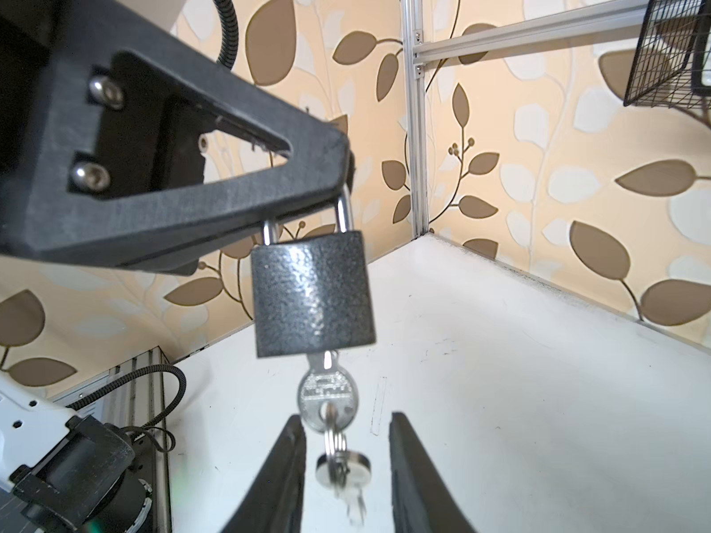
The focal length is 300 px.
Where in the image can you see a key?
(327,400)

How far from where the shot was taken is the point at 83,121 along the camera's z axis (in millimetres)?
70

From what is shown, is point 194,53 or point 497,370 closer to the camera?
point 194,53

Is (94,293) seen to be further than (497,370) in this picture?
Yes

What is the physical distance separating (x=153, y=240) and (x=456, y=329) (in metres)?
0.539

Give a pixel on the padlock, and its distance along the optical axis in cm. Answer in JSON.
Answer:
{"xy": [311, 296], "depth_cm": 7.4}

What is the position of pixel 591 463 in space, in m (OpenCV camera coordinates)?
(0.270, 0.212, 0.354)

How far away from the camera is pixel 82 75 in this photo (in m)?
0.070

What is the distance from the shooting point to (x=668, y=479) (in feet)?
1.091

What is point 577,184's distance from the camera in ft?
1.739

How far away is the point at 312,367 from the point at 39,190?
75 millimetres

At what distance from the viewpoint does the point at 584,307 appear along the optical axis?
55.0 centimetres

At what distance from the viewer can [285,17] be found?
0.541 metres

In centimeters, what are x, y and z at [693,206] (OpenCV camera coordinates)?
(46.8, -7.8, 42.3)

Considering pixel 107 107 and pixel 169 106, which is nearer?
pixel 107 107

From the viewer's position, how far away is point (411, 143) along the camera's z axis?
78.7cm

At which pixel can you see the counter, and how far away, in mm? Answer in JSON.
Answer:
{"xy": [511, 369], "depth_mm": 467}

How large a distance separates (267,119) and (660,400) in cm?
56.3

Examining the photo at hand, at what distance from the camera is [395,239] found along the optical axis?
89.6cm

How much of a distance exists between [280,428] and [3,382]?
303 millimetres
